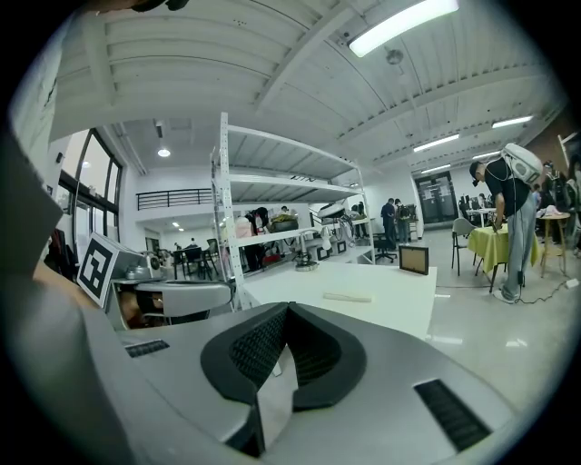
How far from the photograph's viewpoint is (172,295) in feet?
0.35

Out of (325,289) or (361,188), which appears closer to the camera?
(325,289)

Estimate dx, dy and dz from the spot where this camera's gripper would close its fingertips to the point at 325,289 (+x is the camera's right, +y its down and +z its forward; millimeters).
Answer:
(152, 185, 430)

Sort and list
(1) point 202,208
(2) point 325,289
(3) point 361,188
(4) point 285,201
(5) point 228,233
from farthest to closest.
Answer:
(1) point 202,208 > (3) point 361,188 > (4) point 285,201 > (5) point 228,233 > (2) point 325,289

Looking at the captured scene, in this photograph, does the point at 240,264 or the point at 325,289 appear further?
the point at 240,264

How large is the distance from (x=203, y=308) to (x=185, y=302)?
0.066ft

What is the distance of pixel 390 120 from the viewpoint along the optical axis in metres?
1.74

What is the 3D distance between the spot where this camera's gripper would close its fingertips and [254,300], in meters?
0.55

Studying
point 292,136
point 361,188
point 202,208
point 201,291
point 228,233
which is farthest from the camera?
point 202,208

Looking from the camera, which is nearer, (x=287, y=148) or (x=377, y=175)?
(x=287, y=148)

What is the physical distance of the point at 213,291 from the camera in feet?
0.44

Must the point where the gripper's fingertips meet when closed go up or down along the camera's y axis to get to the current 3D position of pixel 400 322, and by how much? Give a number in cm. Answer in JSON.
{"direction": "down", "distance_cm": 16.7}

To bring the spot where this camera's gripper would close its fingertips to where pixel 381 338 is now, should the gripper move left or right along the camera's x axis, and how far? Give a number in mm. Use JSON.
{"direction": "right", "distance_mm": 49}

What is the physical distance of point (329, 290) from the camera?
1.709 ft

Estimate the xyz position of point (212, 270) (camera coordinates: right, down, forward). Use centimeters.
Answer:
(-209.6, 103.0, 334.4)

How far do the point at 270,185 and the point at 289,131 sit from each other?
6.213ft

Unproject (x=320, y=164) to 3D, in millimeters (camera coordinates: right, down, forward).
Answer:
(406, -901, 1706)

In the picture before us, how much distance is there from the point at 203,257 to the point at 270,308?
3538 mm

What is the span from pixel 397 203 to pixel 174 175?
8.39 m

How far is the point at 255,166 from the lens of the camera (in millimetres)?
1517

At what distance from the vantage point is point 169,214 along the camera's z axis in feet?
15.61

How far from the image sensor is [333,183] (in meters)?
2.34

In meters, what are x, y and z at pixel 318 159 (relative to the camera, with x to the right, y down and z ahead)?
(0.338, -0.892, 1.549)

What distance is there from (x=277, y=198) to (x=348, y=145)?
8.824 ft

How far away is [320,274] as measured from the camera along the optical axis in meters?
0.72

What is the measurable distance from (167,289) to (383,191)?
18.673 ft

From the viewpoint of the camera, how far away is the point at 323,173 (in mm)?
2034
